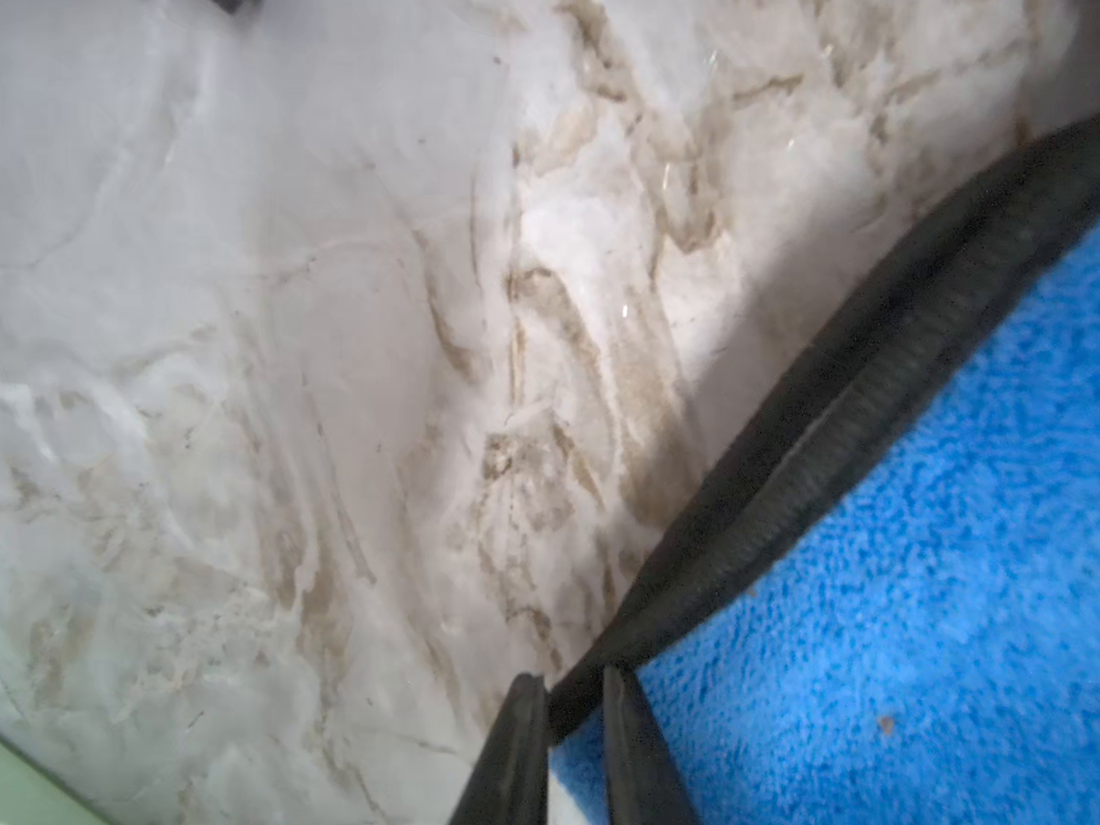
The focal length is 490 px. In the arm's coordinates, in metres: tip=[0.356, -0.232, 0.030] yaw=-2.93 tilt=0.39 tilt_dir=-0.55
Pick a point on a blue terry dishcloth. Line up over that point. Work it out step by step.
Blue terry dishcloth: pixel (1004, 658)
Where the gripper would land: (600, 640)
Error right in the picture ≈ 0.071 m
Error up in the picture ≈ 0.013 m (as if seen from straight overhead; perspective puts the point's pixel below the landing spot)
Picture right, in the arm's axes = (cos(yaw), sin(yaw)) = (cos(-2.93), sin(-2.93)) = (-0.978, -0.210)
Picture up, in the arm's axes = (-sin(yaw), cos(yaw)) = (0.210, -0.978)
Move = error right · picture right + error up · picture up = 0.071 · (-0.978, -0.210) + 0.013 · (0.210, -0.978) = (-0.067, -0.028) m
Target = tip + move = (0.356, -0.232) + (-0.067, -0.028) = (0.289, -0.260) m
Length of the move = √((-0.067)² + (-0.028)²) = 0.073 m
Already lined up (within 0.02 m)? 0.073 ≥ 0.02, so no
